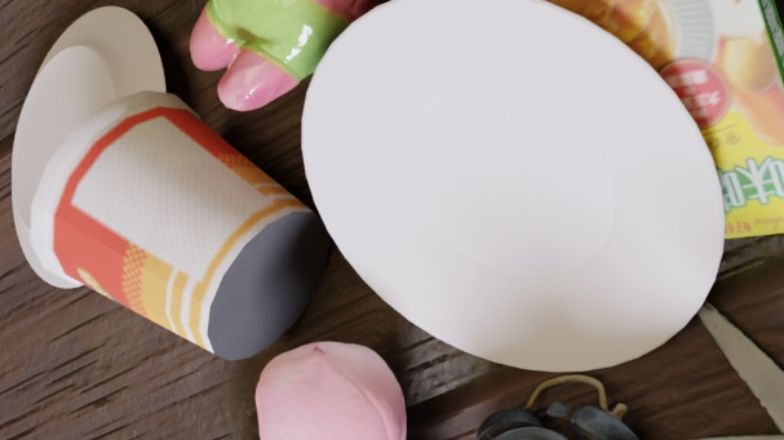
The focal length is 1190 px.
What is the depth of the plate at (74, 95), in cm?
77.9
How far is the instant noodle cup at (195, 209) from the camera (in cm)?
67.1
